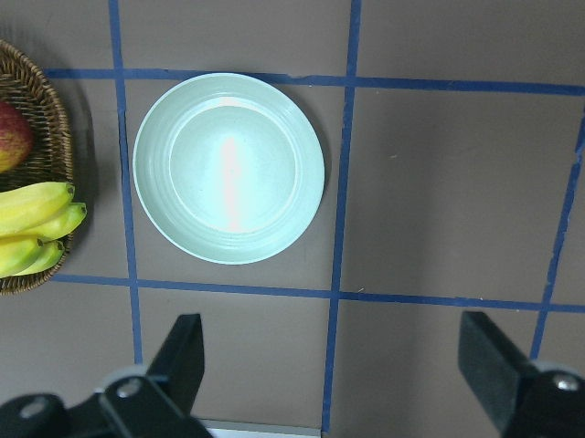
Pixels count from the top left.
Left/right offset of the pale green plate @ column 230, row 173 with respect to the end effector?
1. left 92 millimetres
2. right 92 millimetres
1. left 92 millimetres
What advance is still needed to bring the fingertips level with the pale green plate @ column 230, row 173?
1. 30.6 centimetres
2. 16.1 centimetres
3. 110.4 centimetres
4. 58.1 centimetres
1. 30.6 centimetres
